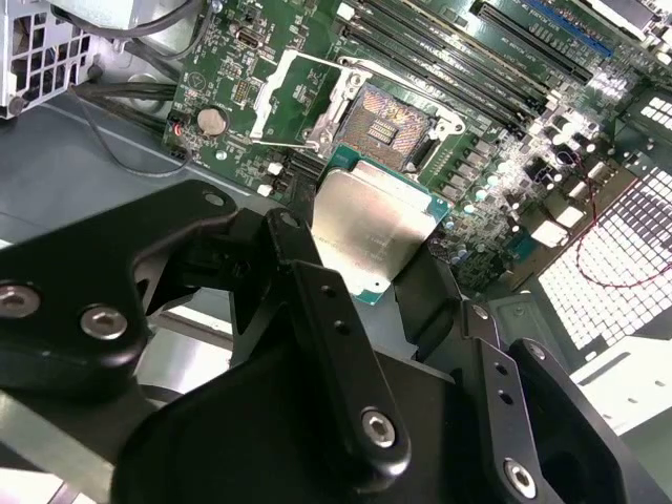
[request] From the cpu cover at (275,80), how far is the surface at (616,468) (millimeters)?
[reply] Roughly 228 millimeters.
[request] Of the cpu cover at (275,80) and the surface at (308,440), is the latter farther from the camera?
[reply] no
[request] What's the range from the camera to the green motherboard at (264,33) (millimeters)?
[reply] It's about 268 millimeters away.
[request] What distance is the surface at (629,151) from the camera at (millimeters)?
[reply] The camera is 291 millimeters from the surface at (629,151).
